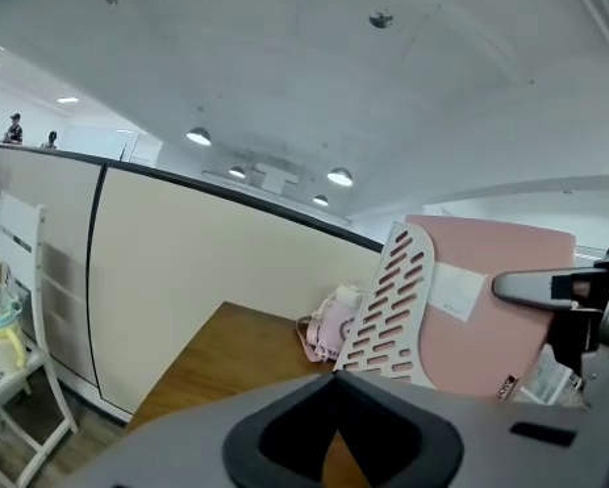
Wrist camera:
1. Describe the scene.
A gripper is in front of a wooden tabletop in a large white indoor space with hanging ceiling lamps. A pink panel-like object with a white slotted piece stands on the right, next to a small pink bag-like item. A cream partition runs behind the table, with a white chair on the left and people visible beyond it.
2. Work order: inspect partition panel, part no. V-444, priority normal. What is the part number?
V-444
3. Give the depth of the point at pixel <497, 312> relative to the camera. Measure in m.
0.14 m
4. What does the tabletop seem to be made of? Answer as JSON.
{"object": "tabletop", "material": "wood"}
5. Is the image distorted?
Yes, the view is tilted and warped by what looks like a wide-angle lens.
